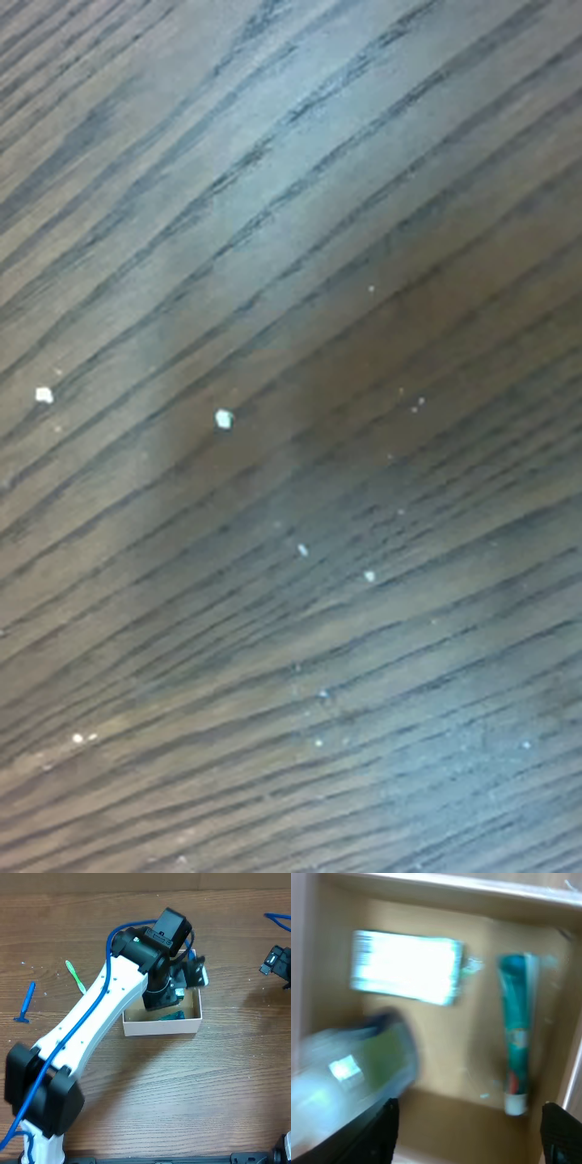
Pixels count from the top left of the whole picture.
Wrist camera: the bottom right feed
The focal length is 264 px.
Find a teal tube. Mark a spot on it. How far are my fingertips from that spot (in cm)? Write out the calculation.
Where the fingertips would meet: at (465, 1112), depth ≈ 9.5 cm
Teal tube: at (517, 1027), depth ≈ 23.2 cm
Forward = object depth - fingertip depth = 23.2 - 9.5 = 13.7 cm
Right of the fingertips ≈ 4.4 cm
Down from the fingertips ≈ -2.7 cm
Straight-line distance = sqrt(forward^2 + right^2 + down^2) = sqrt(13.7^2 + 4.4^2 + (-2.7)^2) = 14.6 cm
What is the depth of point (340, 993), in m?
0.223
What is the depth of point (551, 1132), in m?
0.084
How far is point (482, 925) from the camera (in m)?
0.232
